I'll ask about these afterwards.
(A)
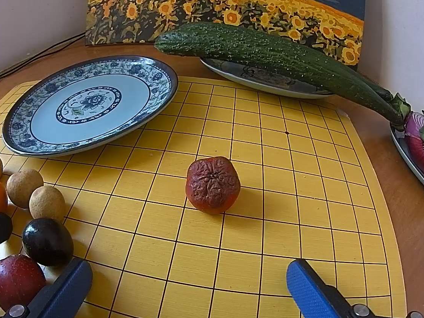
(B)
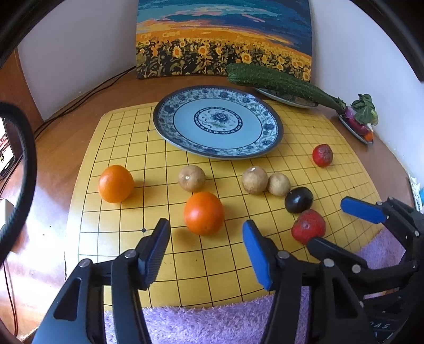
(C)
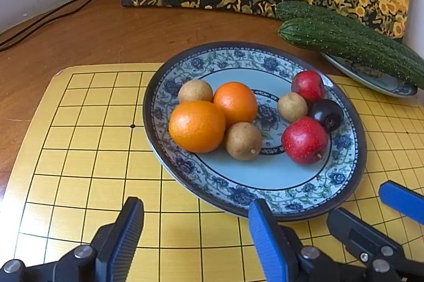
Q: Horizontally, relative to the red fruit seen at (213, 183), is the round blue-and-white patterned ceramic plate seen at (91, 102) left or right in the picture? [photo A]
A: left
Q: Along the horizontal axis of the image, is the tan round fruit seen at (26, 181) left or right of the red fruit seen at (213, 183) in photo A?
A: left
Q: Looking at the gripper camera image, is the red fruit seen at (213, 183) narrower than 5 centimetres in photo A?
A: Yep
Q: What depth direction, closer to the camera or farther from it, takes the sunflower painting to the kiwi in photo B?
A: closer
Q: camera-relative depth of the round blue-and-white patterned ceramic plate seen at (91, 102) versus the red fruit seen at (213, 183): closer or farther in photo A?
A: farther
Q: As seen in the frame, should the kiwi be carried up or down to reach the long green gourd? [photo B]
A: up
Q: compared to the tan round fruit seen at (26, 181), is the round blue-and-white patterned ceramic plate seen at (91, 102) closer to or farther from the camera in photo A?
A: farther
